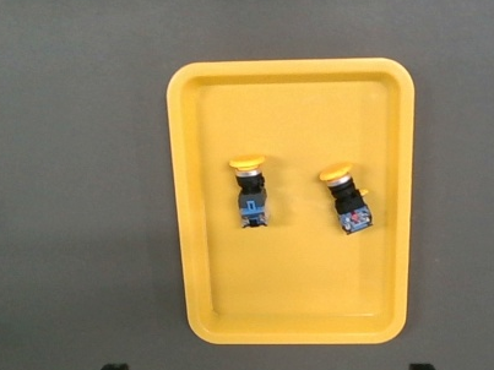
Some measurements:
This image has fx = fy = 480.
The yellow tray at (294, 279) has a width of 26.6 cm.
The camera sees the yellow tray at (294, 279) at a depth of 59.6 cm.
